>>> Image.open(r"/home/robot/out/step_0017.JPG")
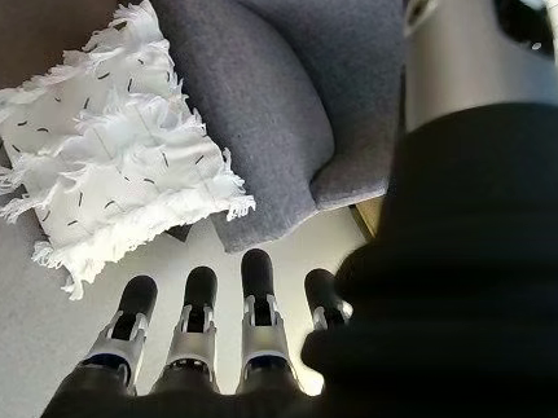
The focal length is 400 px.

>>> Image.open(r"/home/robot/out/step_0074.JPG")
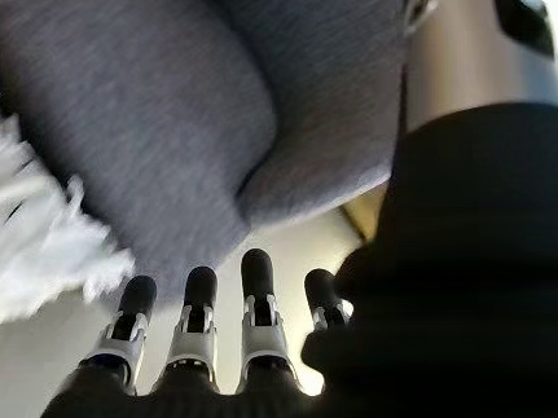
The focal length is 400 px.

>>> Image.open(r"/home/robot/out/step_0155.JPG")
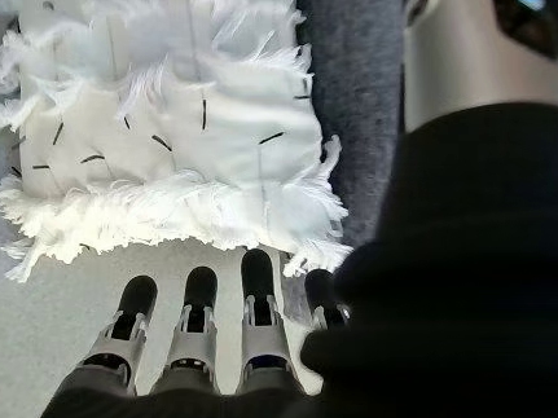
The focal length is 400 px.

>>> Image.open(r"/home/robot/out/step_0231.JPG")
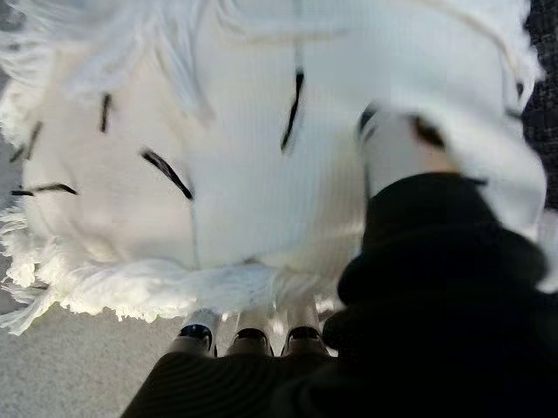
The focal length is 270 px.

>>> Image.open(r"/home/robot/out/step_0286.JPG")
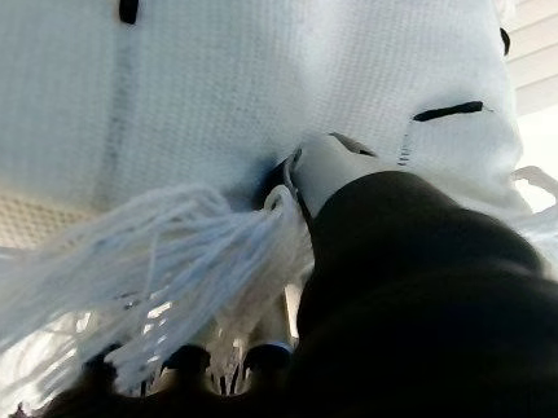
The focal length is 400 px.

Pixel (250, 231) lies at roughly 0.093 m from the camera.
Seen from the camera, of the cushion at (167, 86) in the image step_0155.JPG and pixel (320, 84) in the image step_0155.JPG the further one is pixel (320, 84) in the image step_0155.JPG.
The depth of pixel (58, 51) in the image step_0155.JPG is 0.355 m.
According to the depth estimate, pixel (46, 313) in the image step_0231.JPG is 0.276 m from the camera.
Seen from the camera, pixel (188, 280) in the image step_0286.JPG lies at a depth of 0.091 m.
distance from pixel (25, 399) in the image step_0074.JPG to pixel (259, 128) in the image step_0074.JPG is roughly 0.595 m
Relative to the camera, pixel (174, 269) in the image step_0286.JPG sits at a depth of 0.091 m.
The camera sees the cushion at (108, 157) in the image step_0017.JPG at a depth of 0.632 m.
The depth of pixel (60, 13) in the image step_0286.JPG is 0.086 m.
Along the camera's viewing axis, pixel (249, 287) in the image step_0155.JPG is 0.147 m out.
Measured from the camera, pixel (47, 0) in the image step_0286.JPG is 0.085 m away.
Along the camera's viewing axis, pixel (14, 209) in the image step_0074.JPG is 0.373 m out.
